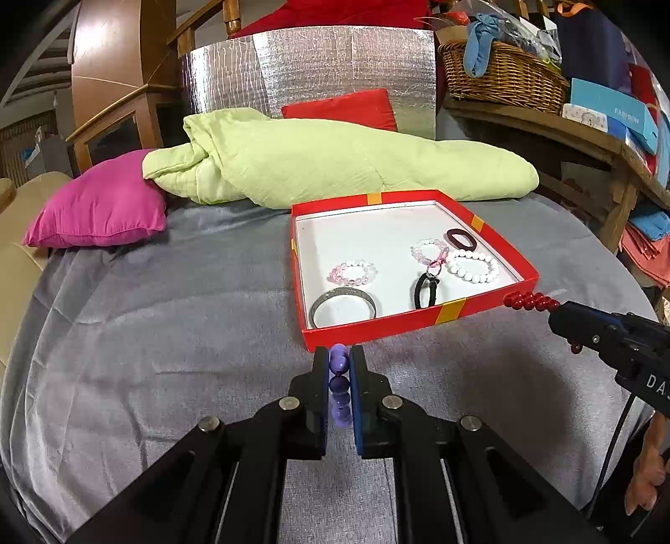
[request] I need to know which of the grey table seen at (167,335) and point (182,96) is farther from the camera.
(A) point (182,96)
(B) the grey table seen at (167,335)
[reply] A
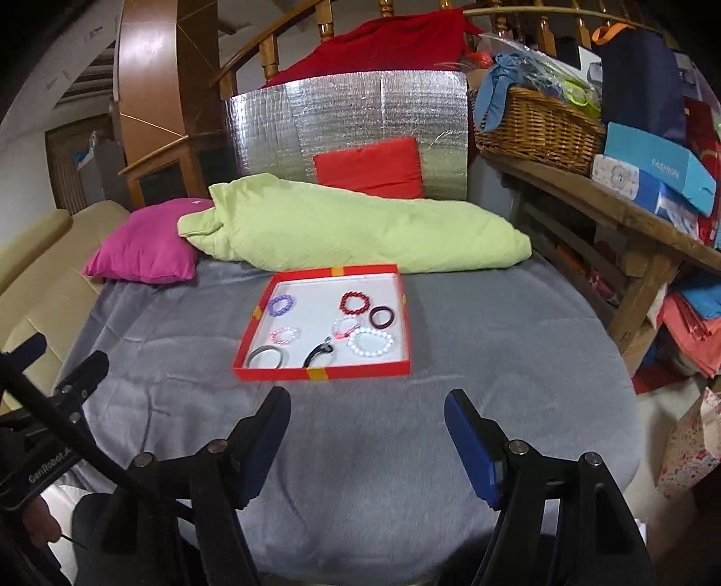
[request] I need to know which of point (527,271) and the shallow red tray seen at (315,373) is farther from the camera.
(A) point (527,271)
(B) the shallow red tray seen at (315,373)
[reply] A
